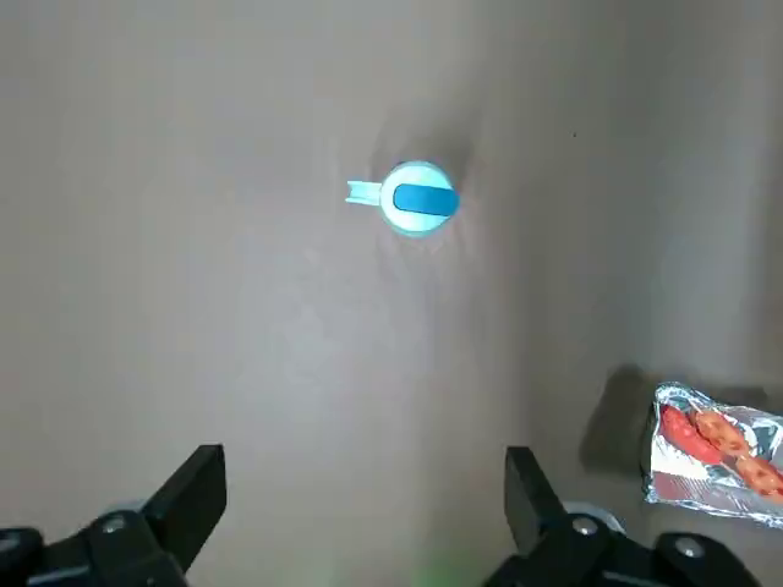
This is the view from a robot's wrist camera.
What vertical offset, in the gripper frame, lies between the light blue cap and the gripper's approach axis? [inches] up: 4.1 in
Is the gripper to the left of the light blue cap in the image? yes
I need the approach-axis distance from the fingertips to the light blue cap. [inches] approx. 9.8 in
